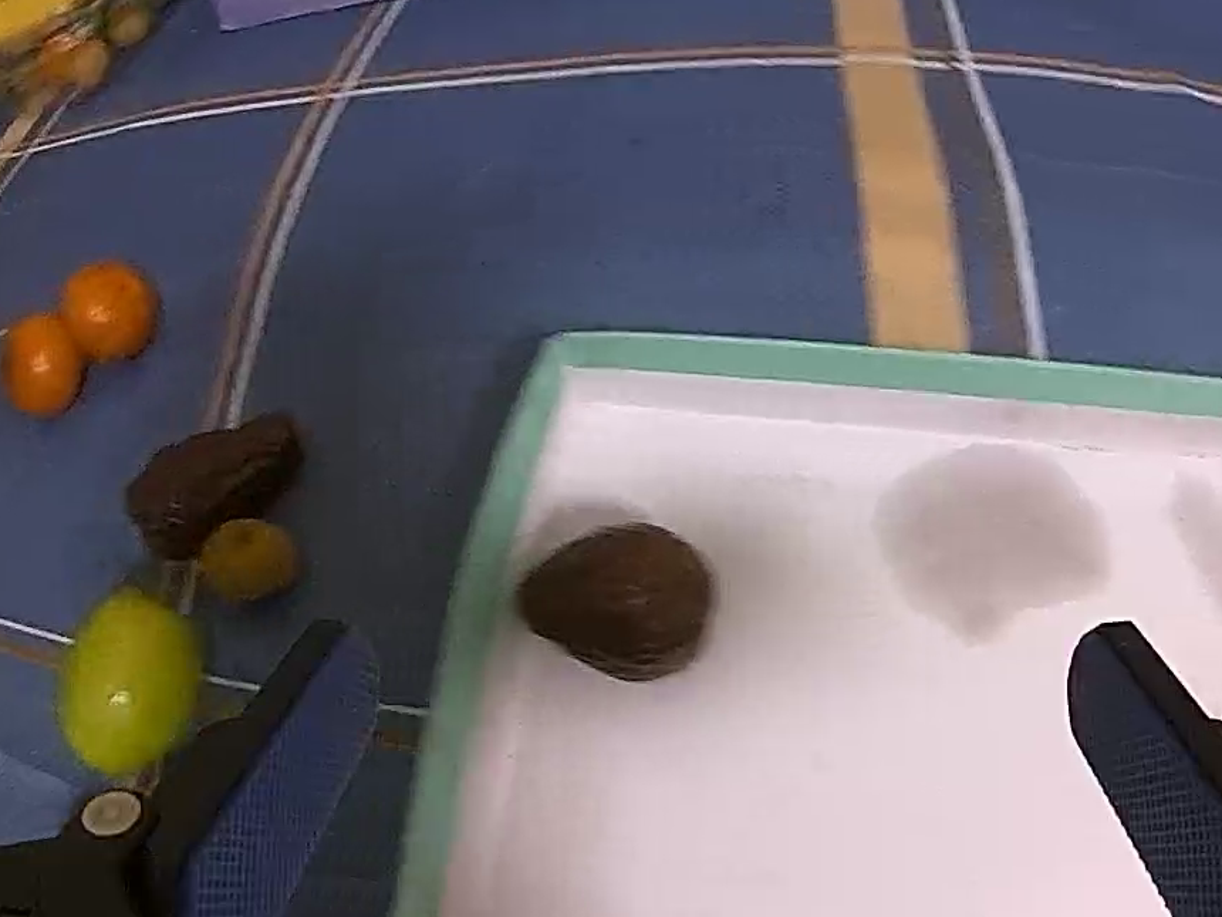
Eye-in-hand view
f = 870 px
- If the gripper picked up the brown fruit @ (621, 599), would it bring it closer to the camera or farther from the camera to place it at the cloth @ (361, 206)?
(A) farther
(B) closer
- (A)
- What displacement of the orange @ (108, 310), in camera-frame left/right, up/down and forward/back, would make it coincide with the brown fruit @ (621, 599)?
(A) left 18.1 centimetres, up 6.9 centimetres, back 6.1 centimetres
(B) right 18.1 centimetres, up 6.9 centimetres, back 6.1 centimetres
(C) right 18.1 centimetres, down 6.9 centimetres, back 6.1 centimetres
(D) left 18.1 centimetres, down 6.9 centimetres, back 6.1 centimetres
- (C)
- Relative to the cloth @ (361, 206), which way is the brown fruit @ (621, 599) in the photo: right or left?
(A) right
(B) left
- (A)
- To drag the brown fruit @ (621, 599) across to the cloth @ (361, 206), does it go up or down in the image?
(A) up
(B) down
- (A)
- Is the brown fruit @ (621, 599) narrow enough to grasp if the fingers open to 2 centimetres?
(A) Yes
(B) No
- (B)
